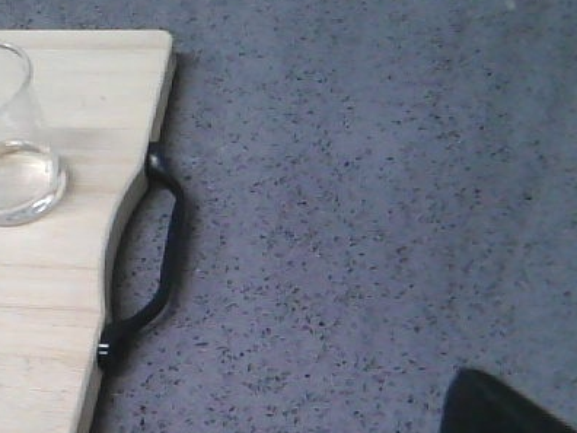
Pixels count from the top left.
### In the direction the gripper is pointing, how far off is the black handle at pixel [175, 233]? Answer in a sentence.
Ignoring sideways offset, the black handle at pixel [175, 233] is ahead of the fingertips along the tool axis by 180 millimetres.

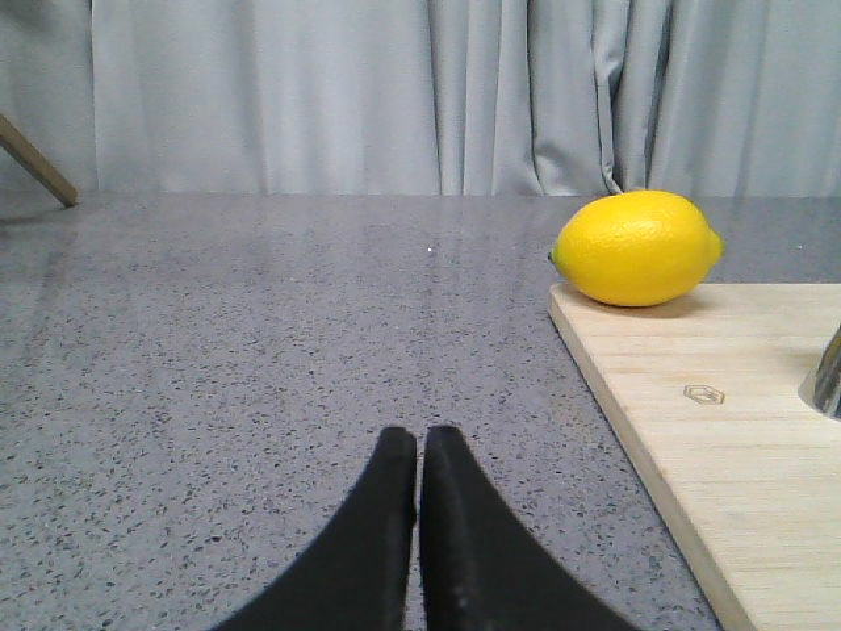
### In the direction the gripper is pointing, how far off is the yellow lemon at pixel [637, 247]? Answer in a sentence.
Ignoring sideways offset, the yellow lemon at pixel [637, 247] is ahead of the fingertips along the tool axis by 234 millimetres.

